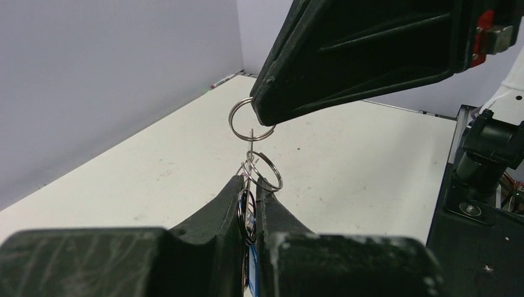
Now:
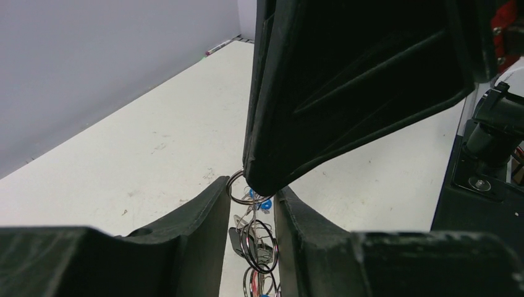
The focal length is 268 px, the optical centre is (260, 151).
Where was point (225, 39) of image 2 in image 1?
[229, 73]
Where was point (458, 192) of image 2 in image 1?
[450, 217]
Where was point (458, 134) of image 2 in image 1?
[448, 162]
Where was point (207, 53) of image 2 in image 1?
[212, 86]
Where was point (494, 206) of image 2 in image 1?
[485, 230]
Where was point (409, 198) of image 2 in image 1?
[403, 223]
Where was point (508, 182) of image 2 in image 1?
[498, 207]
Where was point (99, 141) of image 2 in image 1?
[108, 168]
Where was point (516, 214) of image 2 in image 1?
[507, 238]
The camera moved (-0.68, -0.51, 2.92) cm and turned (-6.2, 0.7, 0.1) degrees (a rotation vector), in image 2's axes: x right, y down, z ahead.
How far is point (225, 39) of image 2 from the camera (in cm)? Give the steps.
In image 1: (229, 73)
Lens distortion: small
With the camera's turn undone = (229, 73) rotated by (6.2, -0.7, -0.1) degrees = (224, 40)
Disparity in x = 224 - 225 = -1 px, too small to triangulate
Estimated depth ~ 95.7 cm
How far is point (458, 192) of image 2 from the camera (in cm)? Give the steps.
In image 1: (450, 217)
Lens distortion: small
With the camera's turn undone = (450, 217) rotated by (6.2, -0.7, -0.1) degrees = (441, 186)
Disparity in x = 441 - 458 = -17 px
Pixels from centre = 441 - 260 = 181 px
Depth = (focal length * move right - pixels from centre * move ahead) / disparity = (268 * (-0.68) - 181 * 2.92) / (-17) = (-182.24 - 528.52) / (-17) = -710.76 / (-17) = 41.8 cm
